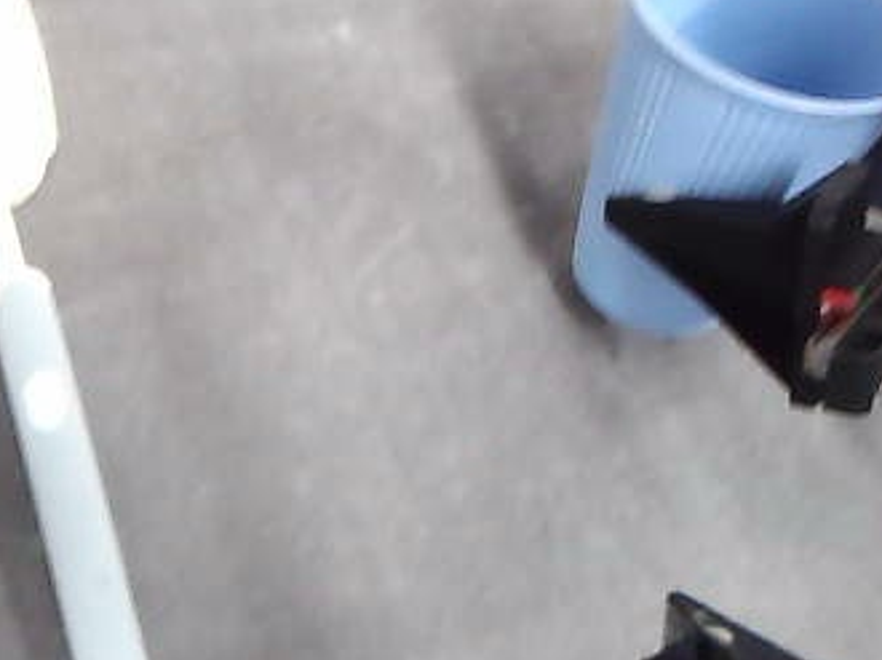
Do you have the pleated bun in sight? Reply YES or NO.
NO.

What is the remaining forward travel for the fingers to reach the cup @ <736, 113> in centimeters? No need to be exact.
About 23 cm.

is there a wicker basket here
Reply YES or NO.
NO.

